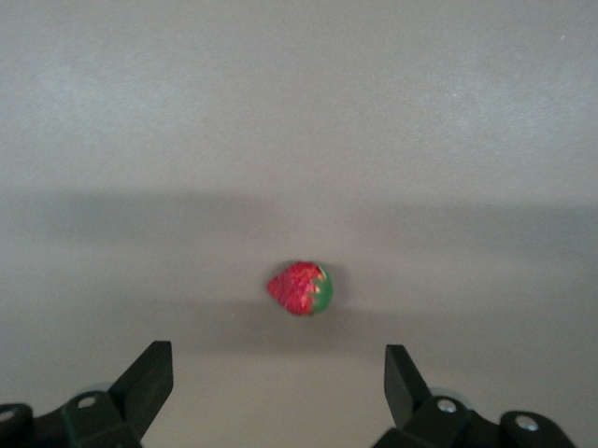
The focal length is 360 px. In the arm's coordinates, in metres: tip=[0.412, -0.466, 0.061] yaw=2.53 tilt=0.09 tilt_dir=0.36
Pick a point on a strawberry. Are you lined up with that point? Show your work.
Strawberry: at (302, 288)
Where the gripper would land: (290, 309)
Offset right in the image ≈ 0.009 m
Offset up in the image ≈ 0.022 m
Image right, in the arm's axes = (cos(yaw), sin(yaw)) = (cos(2.53), sin(2.53)) = (-0.819, 0.574)
Image up, in the arm's axes = (-sin(yaw), cos(yaw)) = (-0.574, -0.819)
Move = offset right × image right + offset up × image up = 0.009 × (-0.819, 0.574) + 0.022 × (-0.574, -0.819) = (-0.020, -0.013) m
Goal = tip + move = (0.412, -0.466) + (-0.020, -0.013) = (0.392, -0.479) m
Length of the move = √((-0.020)² + (-0.013)²) = 0.024 m
Lined up (within 0.02 m)? 0.024 ≥ 0.02, so no
